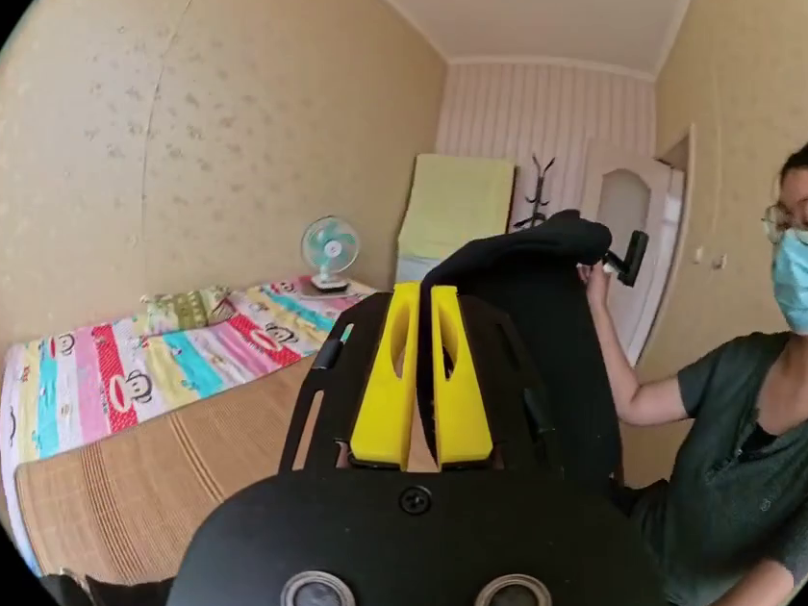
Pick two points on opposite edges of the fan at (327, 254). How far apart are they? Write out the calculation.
Real size ≈ 37.1 cm
Edges: (303, 254), (357, 254)
Size in pixels = 357 - 303 = 54 px
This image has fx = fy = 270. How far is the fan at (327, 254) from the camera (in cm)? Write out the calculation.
Distance from the camera = focal length · real size / size in pixels = 270 · 37.1 / 54 = 185.5 cm
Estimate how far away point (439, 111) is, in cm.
274.0
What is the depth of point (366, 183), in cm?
222.4
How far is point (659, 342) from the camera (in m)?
1.430
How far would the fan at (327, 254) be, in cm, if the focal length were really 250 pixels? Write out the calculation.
Distance from the camera = focal length · real size / size in pixels = 250 · 37.1 / 54 = 171.8 cm
